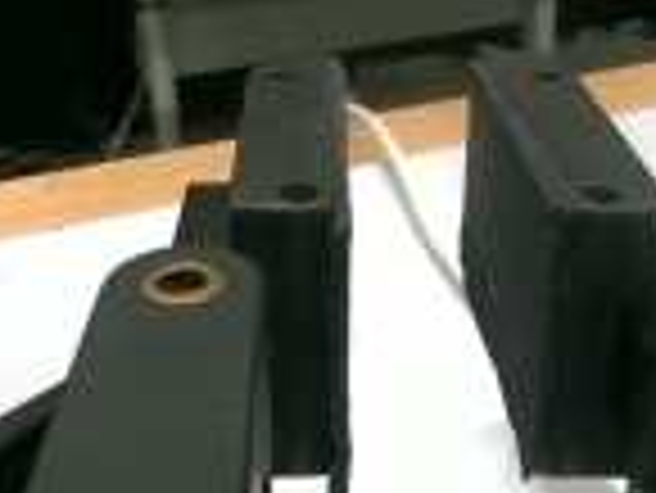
pixel (6,314) camera distance = 35.9 cm
nearer the camera, pixel (56,251) or pixel (608,205) = Pixel (608,205)
larger camera distance pixel (305,33) or pixel (174,327) = Pixel (305,33)
pixel (196,300) / pixel (56,251) distance = 33.8 cm
pixel (196,300) depth = 7.4 cm
direct distance pixel (6,314)–pixel (305,33) = 162.5 cm
pixel (169,128) observed depth = 188.4 cm
